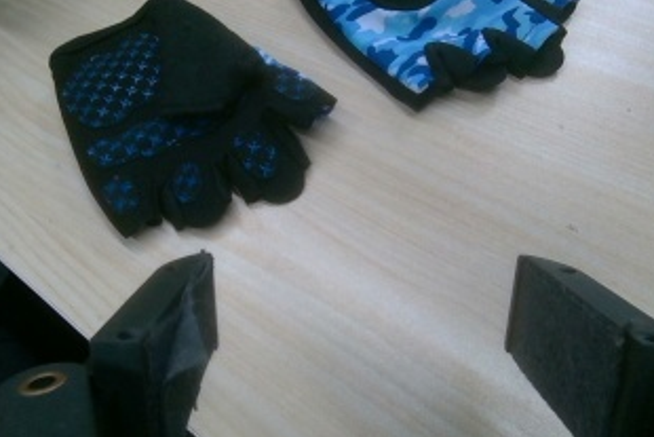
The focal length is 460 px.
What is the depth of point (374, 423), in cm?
12.3
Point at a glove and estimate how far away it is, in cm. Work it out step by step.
Pixel: (182, 104)
Endpoints: (75, 148), (297, 74)
Size in pixels = sqrt((297 - 75)**2 + (148 - 74)**2) = 234 px
True size ~ 8.9 cm
Depth = focal length * true size / size in pixels = 460 * 8.9 / 234 = 17.5 cm
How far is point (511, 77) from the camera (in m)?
0.178
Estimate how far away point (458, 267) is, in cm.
14.1
